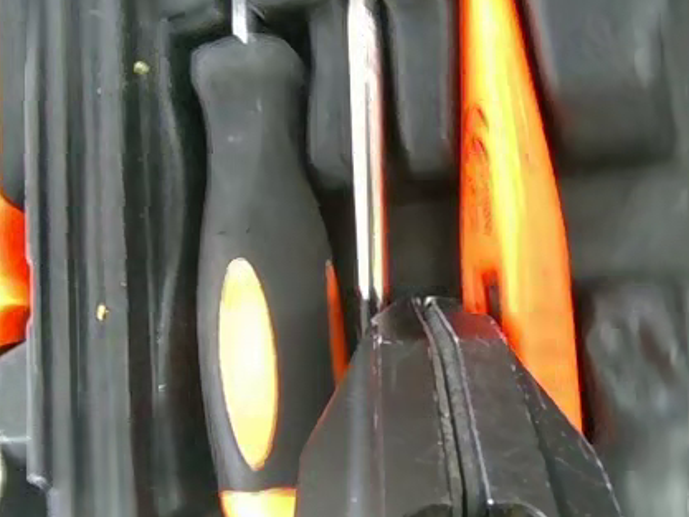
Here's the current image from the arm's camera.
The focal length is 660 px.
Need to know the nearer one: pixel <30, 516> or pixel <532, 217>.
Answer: pixel <532, 217>
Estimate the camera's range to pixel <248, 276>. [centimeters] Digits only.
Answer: 10.2
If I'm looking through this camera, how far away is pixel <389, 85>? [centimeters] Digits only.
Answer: 10.9
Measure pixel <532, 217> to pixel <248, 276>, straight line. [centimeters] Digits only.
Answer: 4.4
